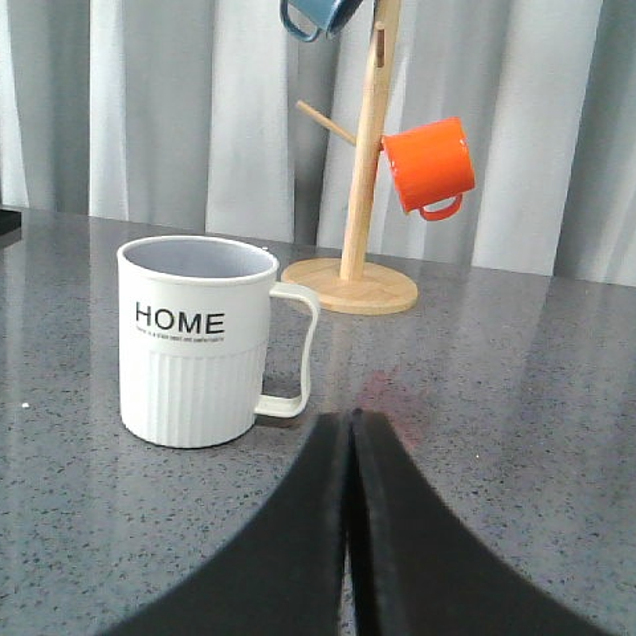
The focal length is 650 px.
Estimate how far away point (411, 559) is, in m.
0.07
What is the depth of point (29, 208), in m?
0.76
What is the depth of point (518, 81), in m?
0.69
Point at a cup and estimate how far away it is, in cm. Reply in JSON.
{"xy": [195, 294], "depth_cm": 31.1}
